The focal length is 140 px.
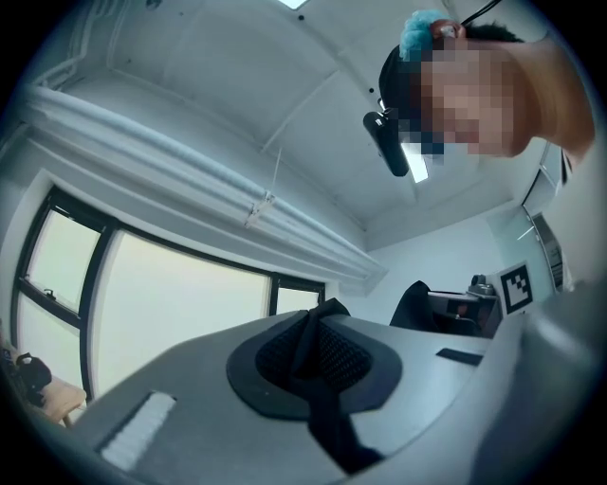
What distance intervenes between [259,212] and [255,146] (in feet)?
3.743

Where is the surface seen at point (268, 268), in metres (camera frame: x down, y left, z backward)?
(0.293, 0.397, -1.506)

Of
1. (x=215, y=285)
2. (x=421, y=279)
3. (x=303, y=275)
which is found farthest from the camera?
(x=421, y=279)

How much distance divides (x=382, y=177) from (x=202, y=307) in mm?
2932

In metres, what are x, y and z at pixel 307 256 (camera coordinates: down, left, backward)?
(0.183, -0.027, -1.766)

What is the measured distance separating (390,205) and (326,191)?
56.64 inches

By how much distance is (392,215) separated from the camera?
2.743 m

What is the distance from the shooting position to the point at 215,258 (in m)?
1.252

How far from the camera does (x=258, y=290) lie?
1.505 meters

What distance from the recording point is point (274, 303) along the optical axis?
150.0 cm

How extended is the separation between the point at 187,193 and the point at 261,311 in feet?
4.300

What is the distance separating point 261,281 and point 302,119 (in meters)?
1.966

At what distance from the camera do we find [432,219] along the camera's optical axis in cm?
213.2

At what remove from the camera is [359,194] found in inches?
96.75

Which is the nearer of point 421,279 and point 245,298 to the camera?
point 245,298

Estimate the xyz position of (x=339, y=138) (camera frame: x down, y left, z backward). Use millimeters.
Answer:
(-1335, -432, -1598)

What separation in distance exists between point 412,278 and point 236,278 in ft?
8.675

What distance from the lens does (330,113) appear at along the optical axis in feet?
4.315

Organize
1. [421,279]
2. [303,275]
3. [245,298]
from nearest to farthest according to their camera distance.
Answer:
1. [245,298]
2. [303,275]
3. [421,279]

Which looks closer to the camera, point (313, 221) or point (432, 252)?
point (313, 221)

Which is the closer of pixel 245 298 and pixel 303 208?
pixel 245 298

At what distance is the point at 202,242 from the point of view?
0.963 metres

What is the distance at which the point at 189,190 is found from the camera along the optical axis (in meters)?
0.750
